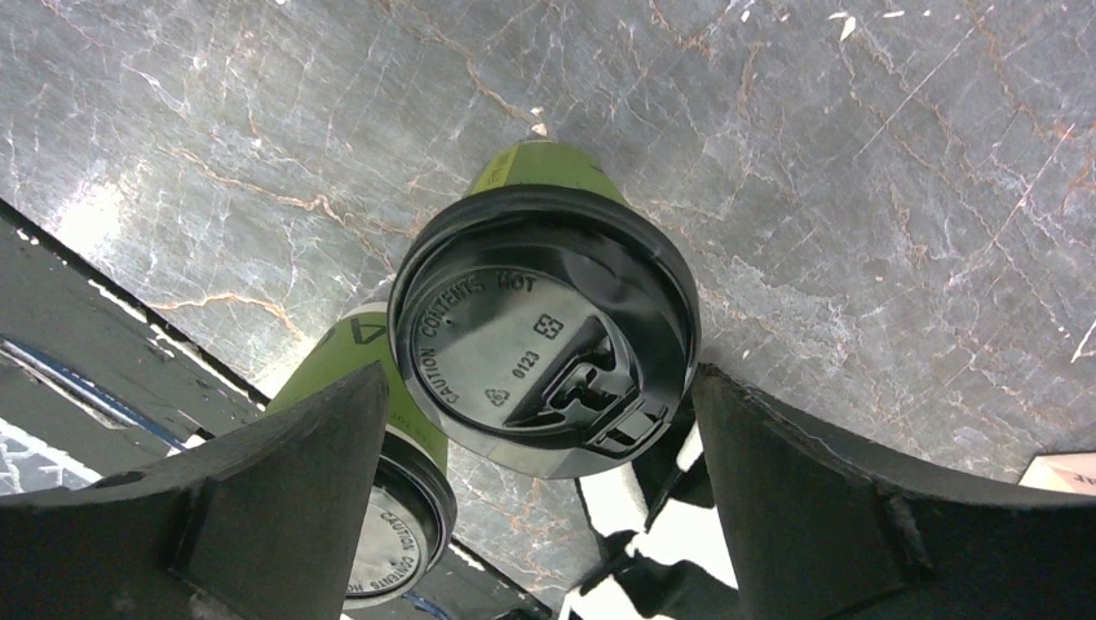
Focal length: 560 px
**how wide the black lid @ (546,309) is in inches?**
3.3

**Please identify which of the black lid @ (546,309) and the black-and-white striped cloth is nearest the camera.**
black lid

